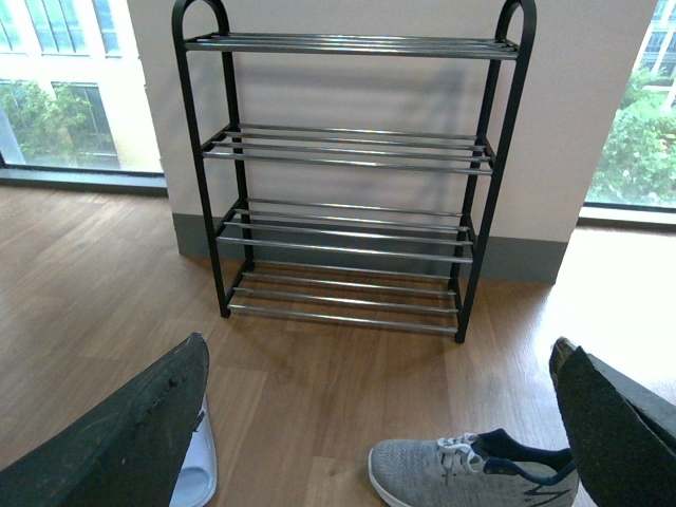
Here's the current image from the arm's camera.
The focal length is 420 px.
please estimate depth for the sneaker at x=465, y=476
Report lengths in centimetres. Approximately 49.2 cm.
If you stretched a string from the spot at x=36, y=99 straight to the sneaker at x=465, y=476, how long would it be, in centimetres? My estimate is 181.4 cm.
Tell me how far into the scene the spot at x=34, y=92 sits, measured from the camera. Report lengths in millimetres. 1504 mm.
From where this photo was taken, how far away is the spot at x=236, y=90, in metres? I'd estimate 0.811 m.
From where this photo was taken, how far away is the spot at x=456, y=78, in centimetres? The spot at x=456, y=78 sits about 76.4 cm away.
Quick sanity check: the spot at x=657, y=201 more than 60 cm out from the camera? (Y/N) Y.
